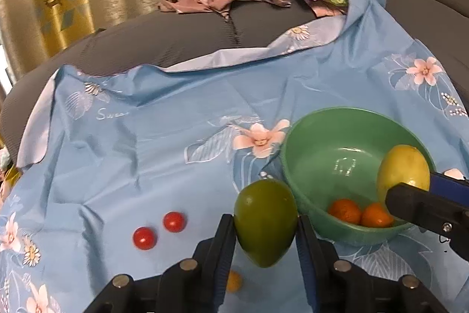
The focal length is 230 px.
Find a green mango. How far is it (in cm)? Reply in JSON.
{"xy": [266, 221], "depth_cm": 10.3}
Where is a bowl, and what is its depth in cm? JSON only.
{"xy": [305, 136], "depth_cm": 32.6}
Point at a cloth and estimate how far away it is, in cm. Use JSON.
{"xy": [155, 151], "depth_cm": 36.8}
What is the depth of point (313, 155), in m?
0.35
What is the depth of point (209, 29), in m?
0.53
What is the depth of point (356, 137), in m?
0.35
